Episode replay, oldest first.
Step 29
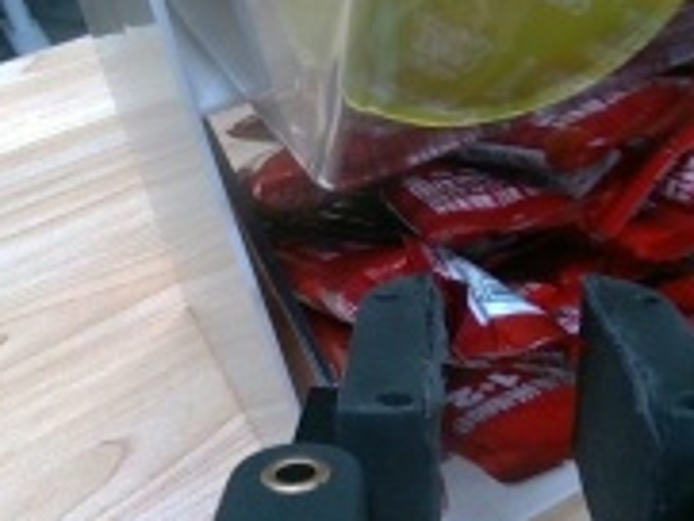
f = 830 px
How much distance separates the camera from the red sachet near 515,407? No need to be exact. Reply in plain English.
Estimated at 114 mm.
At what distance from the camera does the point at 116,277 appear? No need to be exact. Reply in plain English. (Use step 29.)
294 mm.
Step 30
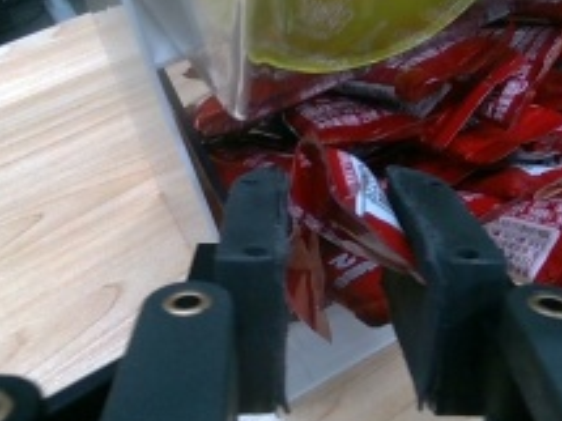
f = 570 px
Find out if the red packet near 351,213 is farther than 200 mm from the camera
no
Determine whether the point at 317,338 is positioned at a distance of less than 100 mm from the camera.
no
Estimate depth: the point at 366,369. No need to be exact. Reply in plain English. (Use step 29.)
Roughly 84 mm from the viewpoint.
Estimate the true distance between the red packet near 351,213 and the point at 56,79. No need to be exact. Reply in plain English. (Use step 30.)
Looks like 312 mm.
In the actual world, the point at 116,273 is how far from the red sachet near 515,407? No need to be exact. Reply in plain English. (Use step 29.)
About 210 mm, straight-line.
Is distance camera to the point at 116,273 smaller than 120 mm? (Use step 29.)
no
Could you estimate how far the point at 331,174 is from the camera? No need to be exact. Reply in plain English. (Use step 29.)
The camera is 90 mm from the point at 331,174.
